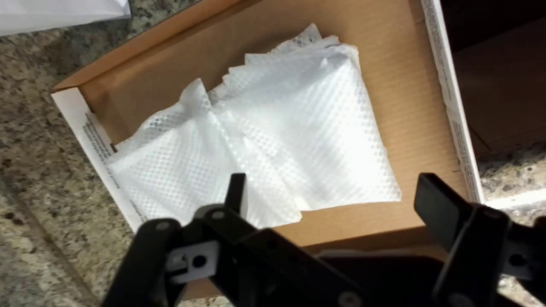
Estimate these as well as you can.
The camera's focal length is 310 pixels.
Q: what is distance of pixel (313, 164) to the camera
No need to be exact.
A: 0.28 metres
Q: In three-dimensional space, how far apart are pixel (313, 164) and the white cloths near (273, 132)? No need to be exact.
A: 0.05 metres
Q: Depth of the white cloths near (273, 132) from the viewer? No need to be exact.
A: 0.29 metres
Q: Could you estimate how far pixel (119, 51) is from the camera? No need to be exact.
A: 0.33 metres
